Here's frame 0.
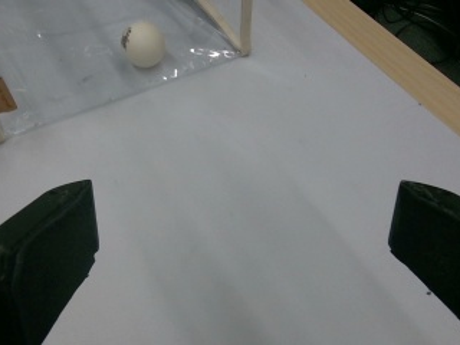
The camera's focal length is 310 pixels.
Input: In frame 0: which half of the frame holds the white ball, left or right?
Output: Left
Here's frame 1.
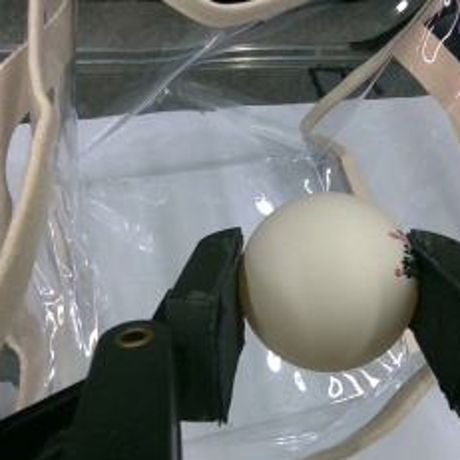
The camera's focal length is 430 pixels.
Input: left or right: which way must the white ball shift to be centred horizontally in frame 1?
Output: Left
